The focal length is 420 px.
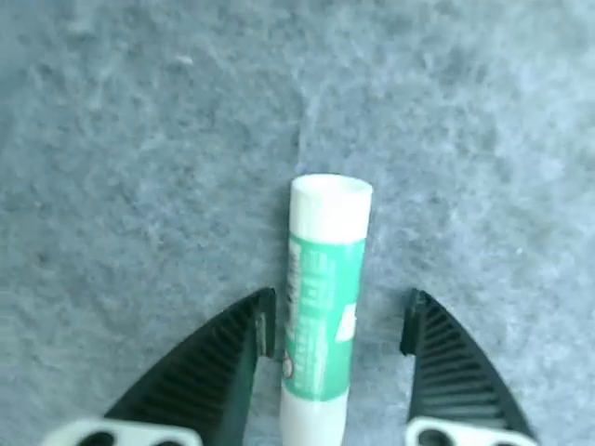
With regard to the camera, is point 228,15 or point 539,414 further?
point 539,414

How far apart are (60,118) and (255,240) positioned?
0.06 m

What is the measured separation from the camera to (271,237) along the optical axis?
117 millimetres

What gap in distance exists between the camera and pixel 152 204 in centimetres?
11.4

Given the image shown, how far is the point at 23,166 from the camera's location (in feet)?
0.37

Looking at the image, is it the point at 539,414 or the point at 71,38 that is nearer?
the point at 71,38

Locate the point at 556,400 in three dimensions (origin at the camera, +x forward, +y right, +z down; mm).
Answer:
(133, 79, 56)

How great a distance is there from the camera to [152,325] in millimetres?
127

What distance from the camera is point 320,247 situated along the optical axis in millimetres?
105

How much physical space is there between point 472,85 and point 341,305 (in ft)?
0.21

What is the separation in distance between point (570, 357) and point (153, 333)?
0.417 ft

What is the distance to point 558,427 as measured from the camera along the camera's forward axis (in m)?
0.14

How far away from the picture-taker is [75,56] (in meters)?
0.10

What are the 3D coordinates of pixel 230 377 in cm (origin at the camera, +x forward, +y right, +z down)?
(9.2, -1.7, 3.4)

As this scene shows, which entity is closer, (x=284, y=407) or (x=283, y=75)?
(x=283, y=75)

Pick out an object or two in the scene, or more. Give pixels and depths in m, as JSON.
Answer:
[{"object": "green-and-white glue stick", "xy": [328, 250], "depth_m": 0.105}]

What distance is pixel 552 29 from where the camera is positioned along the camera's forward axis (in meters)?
0.10
